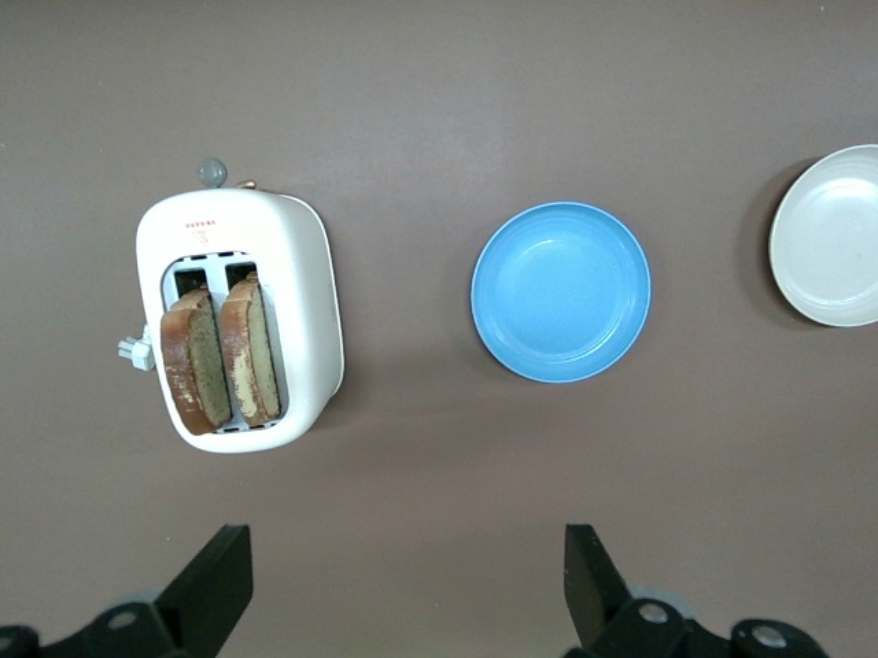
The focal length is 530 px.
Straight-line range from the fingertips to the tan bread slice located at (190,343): 283 mm.
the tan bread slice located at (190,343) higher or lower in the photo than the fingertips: Higher.
